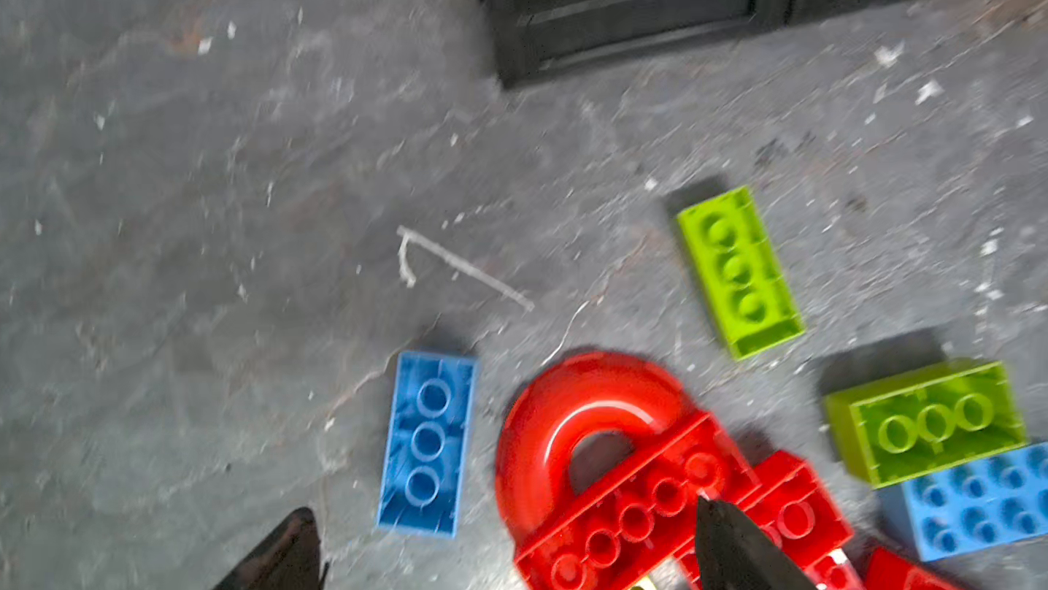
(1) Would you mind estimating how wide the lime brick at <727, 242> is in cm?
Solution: About 3.4 centimetres
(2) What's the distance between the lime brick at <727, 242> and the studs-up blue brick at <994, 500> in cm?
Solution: About 14.0 centimetres
